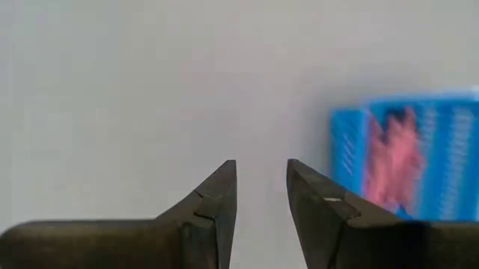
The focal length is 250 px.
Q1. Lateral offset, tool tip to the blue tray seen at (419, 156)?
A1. Right: 5.8 in

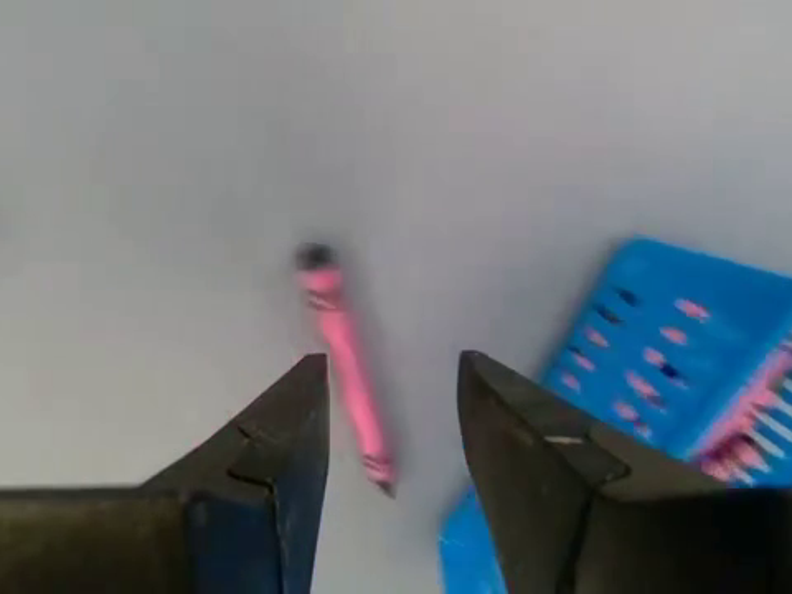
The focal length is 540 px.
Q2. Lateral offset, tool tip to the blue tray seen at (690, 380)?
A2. Right: 2.7 in

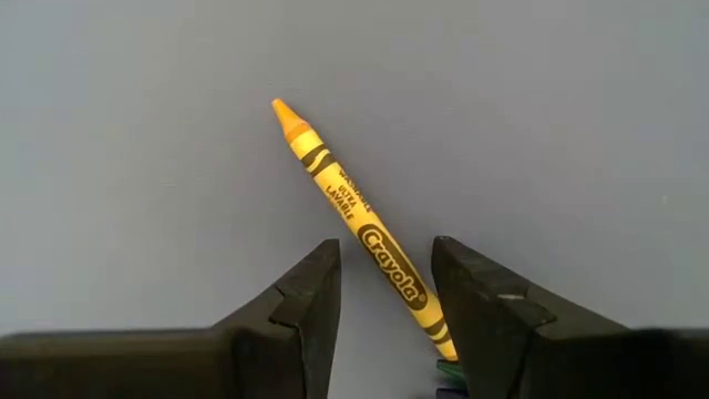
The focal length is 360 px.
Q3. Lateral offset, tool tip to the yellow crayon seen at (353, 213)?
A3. Left: 0.4 in

